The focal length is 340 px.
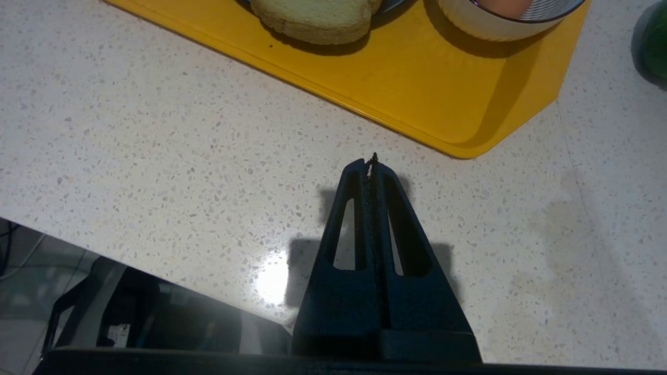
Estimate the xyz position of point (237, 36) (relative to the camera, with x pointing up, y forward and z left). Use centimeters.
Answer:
(12.2, 26.7, 7.7)

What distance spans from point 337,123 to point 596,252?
223 mm

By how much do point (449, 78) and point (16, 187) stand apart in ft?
1.108

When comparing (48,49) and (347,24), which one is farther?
(48,49)

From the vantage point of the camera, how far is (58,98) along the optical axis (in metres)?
0.258

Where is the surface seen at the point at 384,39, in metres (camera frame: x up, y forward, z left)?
(0.122, 0.271, -0.041)

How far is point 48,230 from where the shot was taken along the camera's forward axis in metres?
0.242

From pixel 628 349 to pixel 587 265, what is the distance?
64mm

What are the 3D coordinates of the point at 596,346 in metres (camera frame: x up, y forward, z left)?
(-0.114, 0.242, -0.190)

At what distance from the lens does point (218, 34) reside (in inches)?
10.49

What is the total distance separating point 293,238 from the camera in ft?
0.814

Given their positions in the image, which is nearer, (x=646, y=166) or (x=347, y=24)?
(x=347, y=24)

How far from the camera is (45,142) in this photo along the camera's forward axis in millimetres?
252

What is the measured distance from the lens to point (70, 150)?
0.828 ft

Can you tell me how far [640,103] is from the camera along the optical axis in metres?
0.281

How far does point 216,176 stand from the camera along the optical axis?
10.01 inches

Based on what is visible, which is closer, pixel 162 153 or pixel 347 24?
pixel 347 24

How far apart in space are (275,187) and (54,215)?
0.162m

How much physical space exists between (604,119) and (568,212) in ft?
0.290

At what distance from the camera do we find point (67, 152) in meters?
0.252

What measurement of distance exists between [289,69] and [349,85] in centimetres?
4.9
